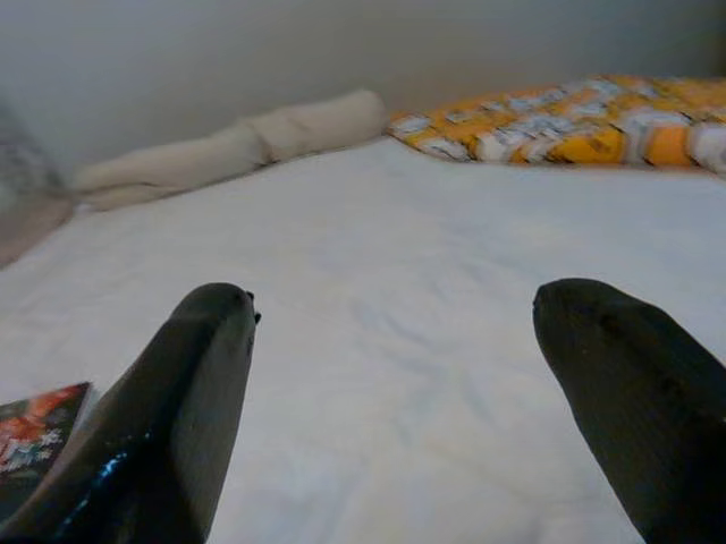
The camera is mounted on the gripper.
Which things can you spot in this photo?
I can see two dark gripper fingers, a white sheet, a beige rolled fabric, a patterned cloth, a dark book-like item with a red design, and a plain wall.
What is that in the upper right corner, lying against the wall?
A yellow, orange, white and grey patterned fabric
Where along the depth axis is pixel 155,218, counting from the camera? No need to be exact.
91 cm
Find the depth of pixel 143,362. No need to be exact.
7 cm
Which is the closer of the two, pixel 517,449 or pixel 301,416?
pixel 517,449
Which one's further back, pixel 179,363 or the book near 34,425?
the book near 34,425
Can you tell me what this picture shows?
It shows two dark gripper fingers held open over a white-covered surface that looks like a bed, with rolled and patterned fabric along the far edge.
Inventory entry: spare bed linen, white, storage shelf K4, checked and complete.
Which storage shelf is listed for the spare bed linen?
The spare bed linen is listed on shelf K4.
